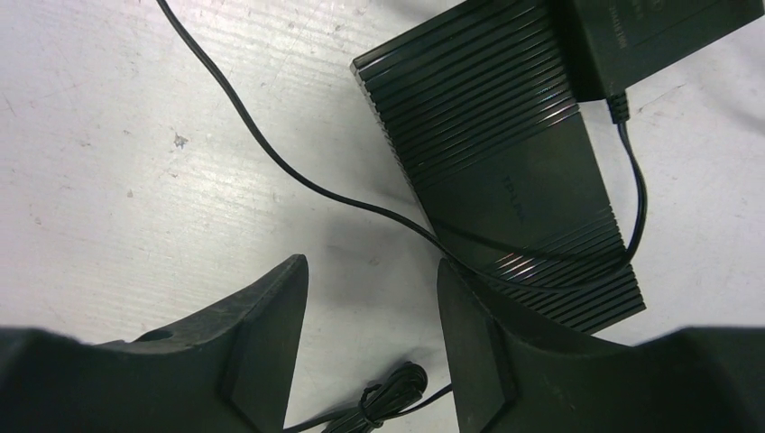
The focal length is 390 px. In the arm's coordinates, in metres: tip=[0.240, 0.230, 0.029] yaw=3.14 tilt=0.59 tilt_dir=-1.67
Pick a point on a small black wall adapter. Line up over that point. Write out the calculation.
Small black wall adapter: at (625, 36)
Spot straight below the gripper: (368, 242)
Error right in the image ≈ 0.079 m
Error up in the image ≈ 0.079 m
Image right, in the arm's axes = (cos(yaw), sin(yaw)) = (cos(3.14), sin(3.14)) = (-1.000, 0.002)
Image up, in the arm's axes = (-sin(yaw), cos(yaw)) = (-0.002, -1.000)
Move = error right × image right + error up × image up = 0.079 × (-1.000, 0.002) + 0.079 × (-0.002, -1.000) = (-0.079, -0.079) m
Goal = tip + move = (0.240, 0.230) + (-0.079, -0.079) = (0.161, 0.151) m
Distance to move = √((-0.079)² + (-0.079)²) = 0.112 m
Already lined up (within 0.02 m)? 0.112 ≥ 0.02, so no
